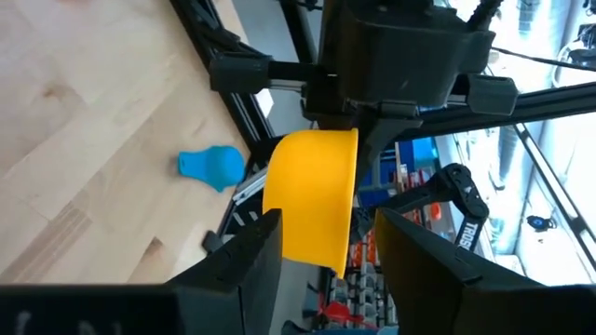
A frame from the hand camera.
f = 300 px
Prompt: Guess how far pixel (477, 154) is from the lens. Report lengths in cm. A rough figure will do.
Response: I'd estimate 437 centimeters.

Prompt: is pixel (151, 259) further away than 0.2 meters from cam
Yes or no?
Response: Yes

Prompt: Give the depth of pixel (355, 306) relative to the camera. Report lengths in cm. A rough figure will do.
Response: It's 320 centimeters away.

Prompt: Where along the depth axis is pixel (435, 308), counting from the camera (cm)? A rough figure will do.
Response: About 7 centimeters.

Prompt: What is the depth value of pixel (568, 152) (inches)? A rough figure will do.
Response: It's 136 inches away.

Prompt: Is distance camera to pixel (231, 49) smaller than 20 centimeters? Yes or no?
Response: No

